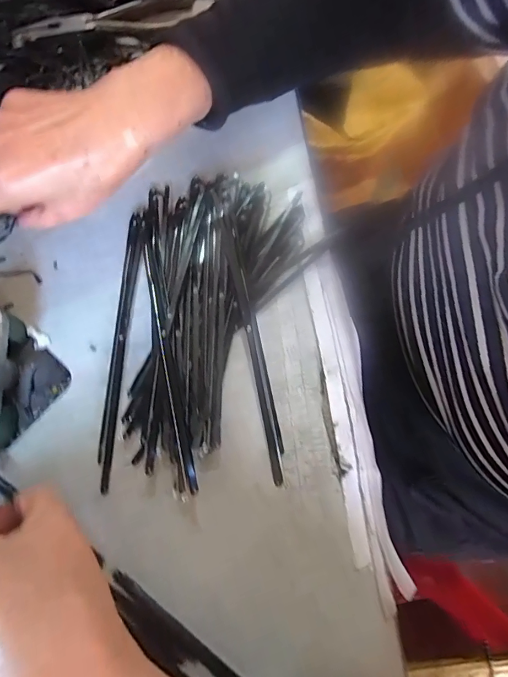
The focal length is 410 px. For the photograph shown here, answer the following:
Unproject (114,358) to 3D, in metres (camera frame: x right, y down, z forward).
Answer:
(-0.093, 0.011, 0.266)

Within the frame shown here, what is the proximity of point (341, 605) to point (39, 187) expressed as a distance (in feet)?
0.929

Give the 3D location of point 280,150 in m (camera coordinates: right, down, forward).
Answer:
(0.019, -0.151, 0.316)

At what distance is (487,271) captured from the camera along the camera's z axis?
0.772ft

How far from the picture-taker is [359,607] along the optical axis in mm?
236

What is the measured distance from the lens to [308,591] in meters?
0.238

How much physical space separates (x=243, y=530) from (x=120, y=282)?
173 mm

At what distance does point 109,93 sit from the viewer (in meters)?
0.224

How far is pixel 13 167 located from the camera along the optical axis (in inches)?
8.43

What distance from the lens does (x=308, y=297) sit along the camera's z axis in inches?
11.06

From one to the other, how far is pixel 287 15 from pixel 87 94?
0.488 feet

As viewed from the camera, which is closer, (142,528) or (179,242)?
(142,528)

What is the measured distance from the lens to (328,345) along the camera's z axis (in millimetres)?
268

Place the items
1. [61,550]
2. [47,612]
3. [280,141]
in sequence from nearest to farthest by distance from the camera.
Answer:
[47,612] → [61,550] → [280,141]

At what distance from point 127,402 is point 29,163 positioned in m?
0.153

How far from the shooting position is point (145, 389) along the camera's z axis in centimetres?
25.7

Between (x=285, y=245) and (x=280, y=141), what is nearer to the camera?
(x=285, y=245)

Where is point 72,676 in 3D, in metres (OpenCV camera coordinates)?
(-0.064, 0.113, 0.151)

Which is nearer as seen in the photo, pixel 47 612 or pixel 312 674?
pixel 47 612

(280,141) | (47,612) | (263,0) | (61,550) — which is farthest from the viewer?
(280,141)

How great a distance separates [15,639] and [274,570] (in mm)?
132

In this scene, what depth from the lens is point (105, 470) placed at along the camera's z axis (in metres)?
0.249

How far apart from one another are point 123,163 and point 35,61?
0.604 ft
